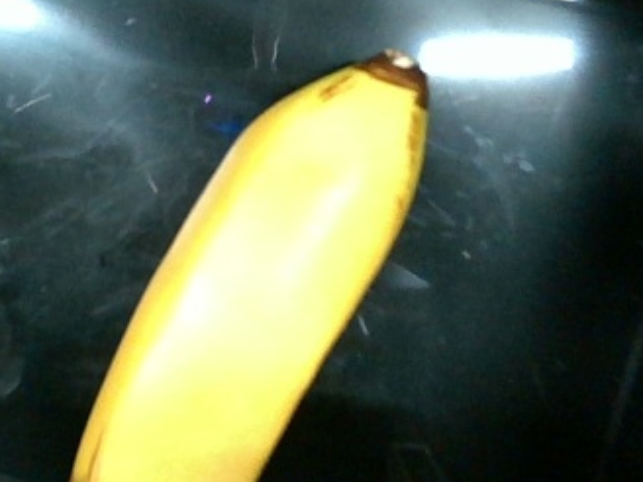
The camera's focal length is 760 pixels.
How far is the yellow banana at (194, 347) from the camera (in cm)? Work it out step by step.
Actual span ≈ 3.5 cm
Edge pixels: (131, 321), (307, 393)
Span in pixels = √((307 - 131)² + (393 - 321)²) = 190 px
Depth = focal length × actual span / span in pixels = 760 × 3.5 / 190 = 14.0 cm
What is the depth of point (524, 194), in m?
0.164
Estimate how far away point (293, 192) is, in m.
0.132
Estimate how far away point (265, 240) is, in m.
0.132
